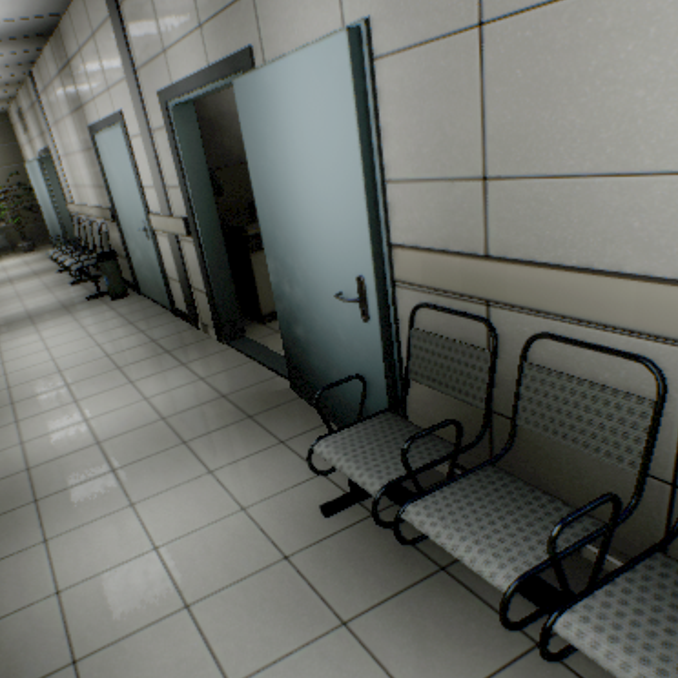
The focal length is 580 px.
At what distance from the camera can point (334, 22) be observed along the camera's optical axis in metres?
2.86

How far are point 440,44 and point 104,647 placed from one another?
8.83ft

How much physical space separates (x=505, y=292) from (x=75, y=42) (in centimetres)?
665

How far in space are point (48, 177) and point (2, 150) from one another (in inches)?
149

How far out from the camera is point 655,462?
2051mm

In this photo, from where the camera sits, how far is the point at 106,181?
777 centimetres

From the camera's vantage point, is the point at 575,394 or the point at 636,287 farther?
the point at 575,394

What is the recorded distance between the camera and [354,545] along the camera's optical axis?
2622 mm

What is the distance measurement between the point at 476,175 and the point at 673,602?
5.21ft

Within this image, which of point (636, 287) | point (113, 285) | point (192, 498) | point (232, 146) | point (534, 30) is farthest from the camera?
point (113, 285)

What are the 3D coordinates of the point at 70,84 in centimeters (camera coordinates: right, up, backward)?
(-355, 326, -786)

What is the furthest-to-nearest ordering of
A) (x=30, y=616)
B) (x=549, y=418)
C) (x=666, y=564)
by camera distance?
(x=30, y=616) > (x=549, y=418) > (x=666, y=564)

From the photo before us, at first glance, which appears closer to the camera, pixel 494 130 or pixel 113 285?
pixel 494 130

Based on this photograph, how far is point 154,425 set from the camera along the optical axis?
4135 millimetres

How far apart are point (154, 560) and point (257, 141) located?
241 cm

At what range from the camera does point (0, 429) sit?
14.7 feet

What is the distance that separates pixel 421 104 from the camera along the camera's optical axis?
254 centimetres

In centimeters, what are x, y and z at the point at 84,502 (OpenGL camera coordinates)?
(-154, -99, -327)

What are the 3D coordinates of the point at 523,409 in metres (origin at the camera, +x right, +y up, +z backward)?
(0.69, -0.29, -2.29)

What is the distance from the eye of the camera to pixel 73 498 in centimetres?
332

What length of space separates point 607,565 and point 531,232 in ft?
4.34

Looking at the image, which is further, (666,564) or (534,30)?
(534,30)

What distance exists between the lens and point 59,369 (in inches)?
224
